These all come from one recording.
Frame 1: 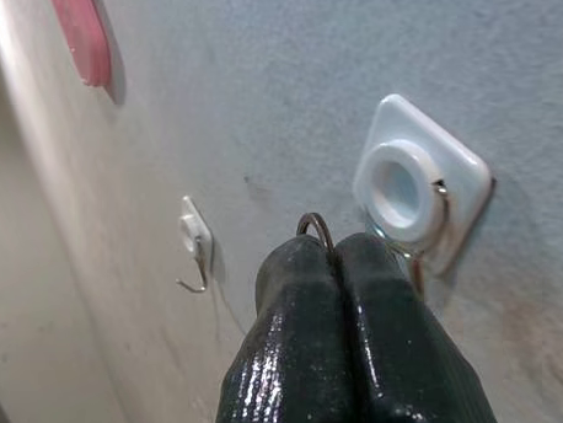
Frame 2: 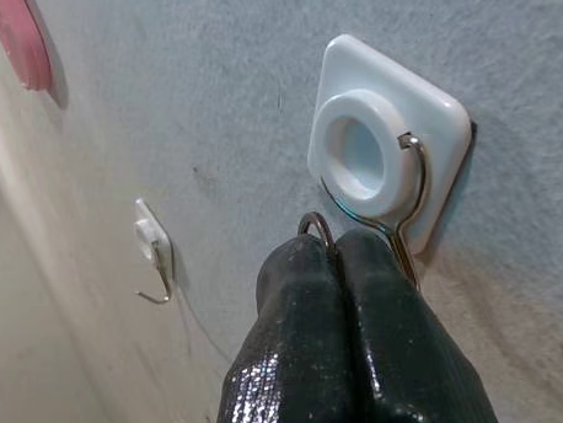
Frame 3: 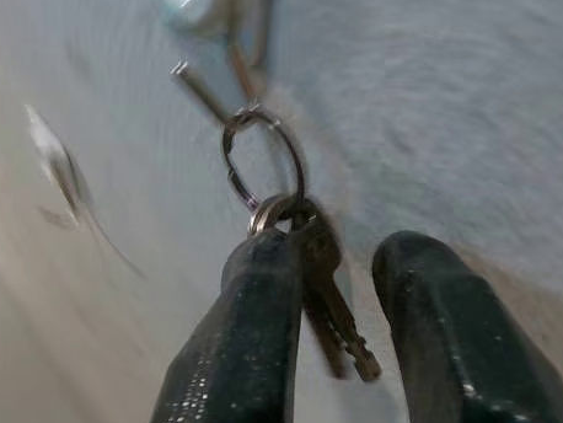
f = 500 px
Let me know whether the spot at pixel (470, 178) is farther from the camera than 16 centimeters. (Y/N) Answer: N
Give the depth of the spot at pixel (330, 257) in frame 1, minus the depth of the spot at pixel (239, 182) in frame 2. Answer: -7.9 centimeters
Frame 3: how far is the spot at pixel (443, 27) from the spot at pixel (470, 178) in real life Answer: 2.5 centimeters
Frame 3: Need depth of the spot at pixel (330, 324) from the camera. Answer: 12.3 centimeters
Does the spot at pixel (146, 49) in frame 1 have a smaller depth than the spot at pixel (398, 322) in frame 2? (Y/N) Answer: N
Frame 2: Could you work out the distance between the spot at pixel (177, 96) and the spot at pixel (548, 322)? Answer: 15.6 centimeters
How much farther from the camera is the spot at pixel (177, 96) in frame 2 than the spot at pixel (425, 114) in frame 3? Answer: 11.3 centimeters
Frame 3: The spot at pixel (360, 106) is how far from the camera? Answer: 9.7 centimeters
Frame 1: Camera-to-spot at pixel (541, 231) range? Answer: 11.0 centimeters
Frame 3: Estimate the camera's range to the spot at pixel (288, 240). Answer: 10.7 centimeters
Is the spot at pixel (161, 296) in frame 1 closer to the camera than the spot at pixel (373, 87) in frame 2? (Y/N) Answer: N
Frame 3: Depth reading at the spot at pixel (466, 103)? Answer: 7.9 centimeters
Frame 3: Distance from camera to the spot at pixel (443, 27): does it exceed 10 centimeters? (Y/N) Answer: N
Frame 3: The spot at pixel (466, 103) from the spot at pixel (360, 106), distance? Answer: 2.3 centimeters
